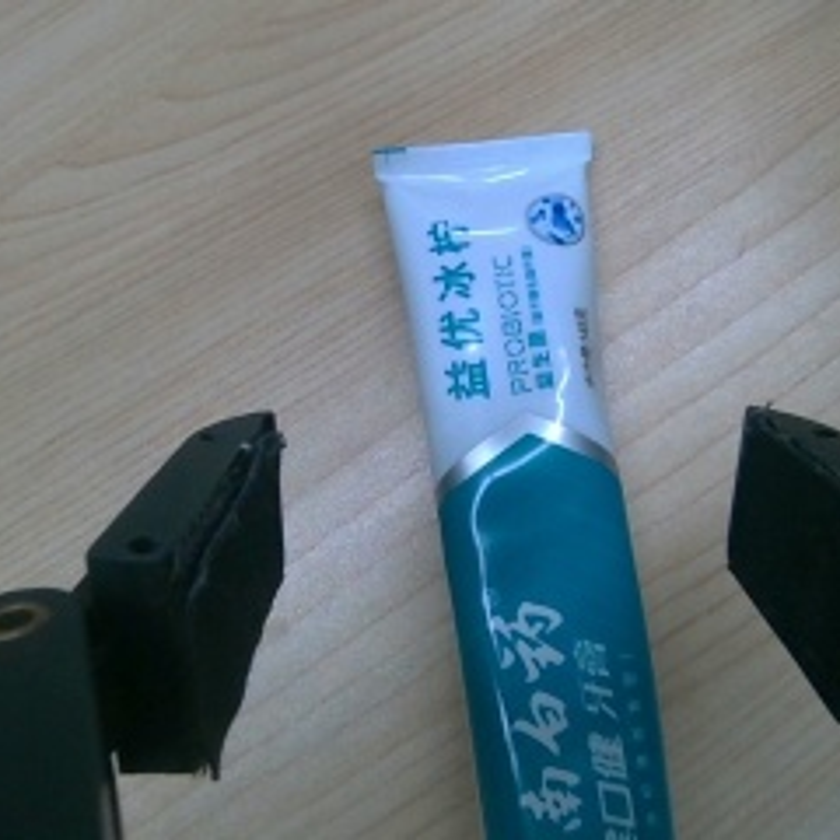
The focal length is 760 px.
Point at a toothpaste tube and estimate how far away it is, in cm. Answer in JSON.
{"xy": [484, 201], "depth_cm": 15.5}
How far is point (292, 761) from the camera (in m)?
0.155
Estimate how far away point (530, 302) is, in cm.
14.7
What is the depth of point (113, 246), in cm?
18.0
